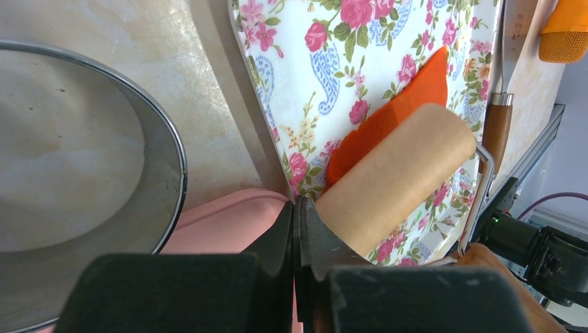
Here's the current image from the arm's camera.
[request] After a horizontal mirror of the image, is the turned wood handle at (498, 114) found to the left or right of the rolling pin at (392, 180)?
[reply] Left.
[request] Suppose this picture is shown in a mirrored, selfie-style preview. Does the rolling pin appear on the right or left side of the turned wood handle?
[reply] Right.
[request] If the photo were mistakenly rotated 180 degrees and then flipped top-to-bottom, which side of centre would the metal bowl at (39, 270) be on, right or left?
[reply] Right.
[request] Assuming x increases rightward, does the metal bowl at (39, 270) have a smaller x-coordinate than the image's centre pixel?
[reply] Yes.
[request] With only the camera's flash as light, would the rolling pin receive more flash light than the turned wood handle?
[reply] Yes.
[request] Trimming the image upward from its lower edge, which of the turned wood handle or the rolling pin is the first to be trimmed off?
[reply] The rolling pin.
